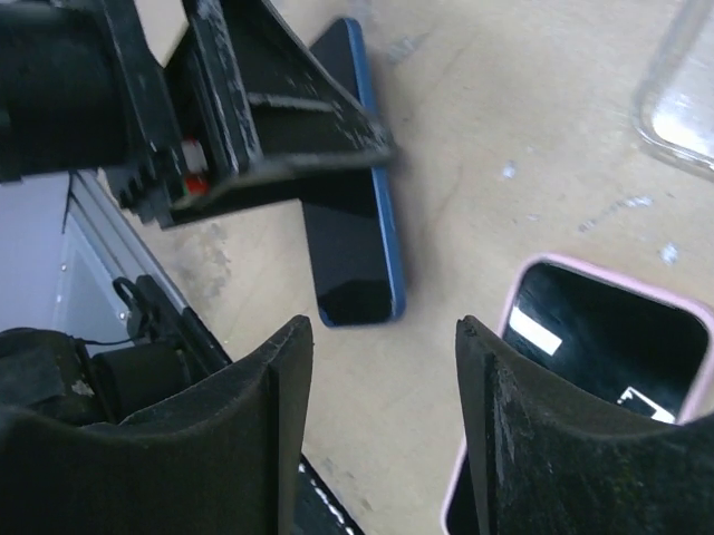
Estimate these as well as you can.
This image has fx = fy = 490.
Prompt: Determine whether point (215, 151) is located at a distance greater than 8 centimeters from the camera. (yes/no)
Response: yes

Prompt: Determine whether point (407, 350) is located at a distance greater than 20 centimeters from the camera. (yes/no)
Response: yes

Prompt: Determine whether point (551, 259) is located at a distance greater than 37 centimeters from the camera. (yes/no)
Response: no

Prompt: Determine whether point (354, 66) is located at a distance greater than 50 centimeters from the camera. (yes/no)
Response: no

